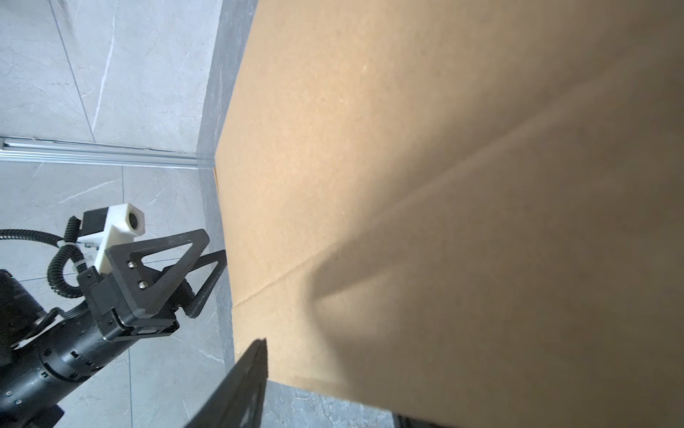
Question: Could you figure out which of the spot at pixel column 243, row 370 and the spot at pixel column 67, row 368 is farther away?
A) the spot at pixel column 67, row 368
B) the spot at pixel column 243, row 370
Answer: A

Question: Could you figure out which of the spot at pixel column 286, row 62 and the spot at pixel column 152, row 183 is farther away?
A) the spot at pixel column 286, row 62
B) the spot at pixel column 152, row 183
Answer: B

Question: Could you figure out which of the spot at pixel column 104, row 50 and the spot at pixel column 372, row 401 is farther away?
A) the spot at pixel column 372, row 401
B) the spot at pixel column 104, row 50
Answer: B

